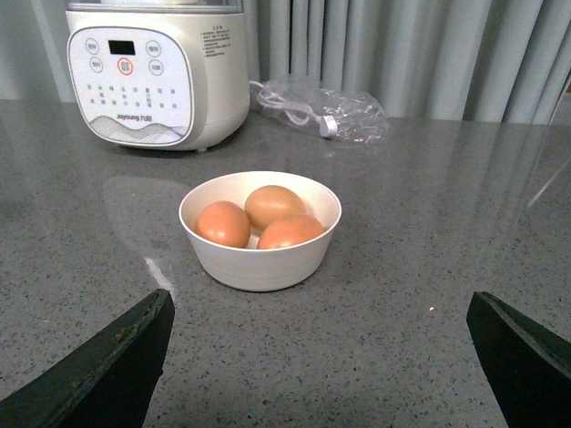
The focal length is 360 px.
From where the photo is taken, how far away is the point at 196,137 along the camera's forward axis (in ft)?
1.483

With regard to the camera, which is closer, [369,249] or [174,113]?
[369,249]

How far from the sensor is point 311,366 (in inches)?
8.02

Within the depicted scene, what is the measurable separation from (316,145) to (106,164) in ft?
0.924

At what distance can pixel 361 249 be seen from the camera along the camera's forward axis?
0.304 metres

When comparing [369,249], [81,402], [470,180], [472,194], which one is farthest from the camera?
[470,180]

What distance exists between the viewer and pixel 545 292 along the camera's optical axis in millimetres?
261

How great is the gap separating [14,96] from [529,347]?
37.05 inches

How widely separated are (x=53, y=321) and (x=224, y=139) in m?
0.360

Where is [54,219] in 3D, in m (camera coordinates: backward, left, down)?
(-0.338, 0.218, 0.005)

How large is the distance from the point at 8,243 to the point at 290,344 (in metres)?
0.257

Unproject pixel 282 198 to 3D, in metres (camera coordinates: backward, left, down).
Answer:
(-0.287, 0.002, -0.012)

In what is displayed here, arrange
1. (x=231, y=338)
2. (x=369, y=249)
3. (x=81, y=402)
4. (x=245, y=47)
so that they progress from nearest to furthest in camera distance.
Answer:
1. (x=81, y=402)
2. (x=231, y=338)
3. (x=369, y=249)
4. (x=245, y=47)

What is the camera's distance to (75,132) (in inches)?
22.02

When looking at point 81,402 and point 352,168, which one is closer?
point 81,402

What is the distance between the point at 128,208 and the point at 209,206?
0.124 m

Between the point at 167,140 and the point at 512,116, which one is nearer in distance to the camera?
the point at 167,140

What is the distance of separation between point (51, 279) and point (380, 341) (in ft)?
0.776

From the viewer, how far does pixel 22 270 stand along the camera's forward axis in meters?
0.271

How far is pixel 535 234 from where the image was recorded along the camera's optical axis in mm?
329

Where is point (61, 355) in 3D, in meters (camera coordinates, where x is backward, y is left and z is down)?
(-0.207, 0.130, 0.082)

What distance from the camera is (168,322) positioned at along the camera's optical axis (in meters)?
0.098

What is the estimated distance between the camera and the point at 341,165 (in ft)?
1.528
